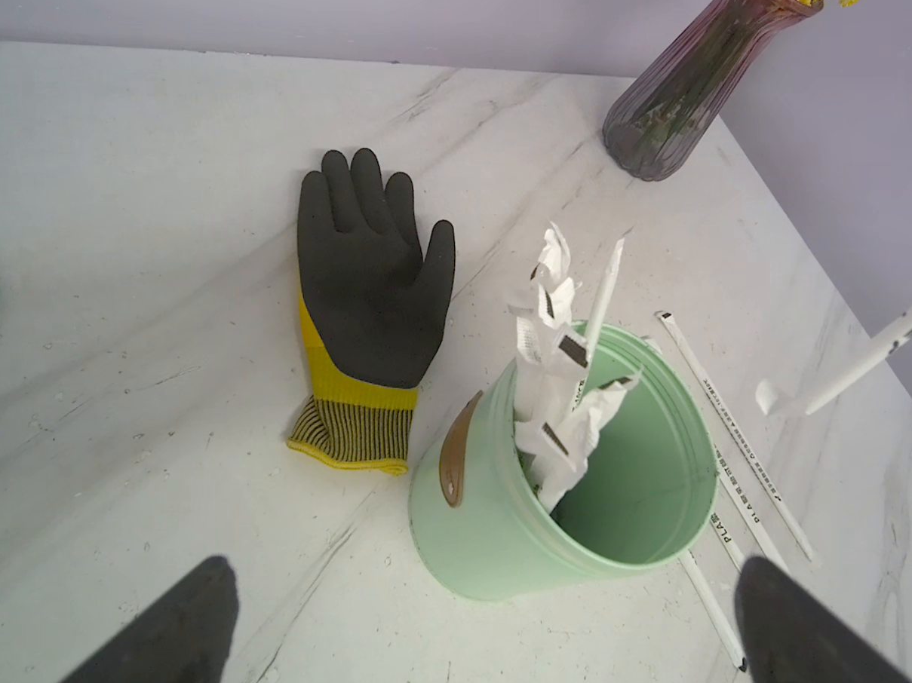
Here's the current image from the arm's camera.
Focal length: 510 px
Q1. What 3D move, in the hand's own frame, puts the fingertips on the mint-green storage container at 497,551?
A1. right: 2 mm / down: 112 mm / forward: 95 mm

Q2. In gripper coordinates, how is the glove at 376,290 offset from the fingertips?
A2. left: 84 mm / down: 74 mm / forward: 270 mm

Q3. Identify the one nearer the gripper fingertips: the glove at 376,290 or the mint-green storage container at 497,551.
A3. the mint-green storage container

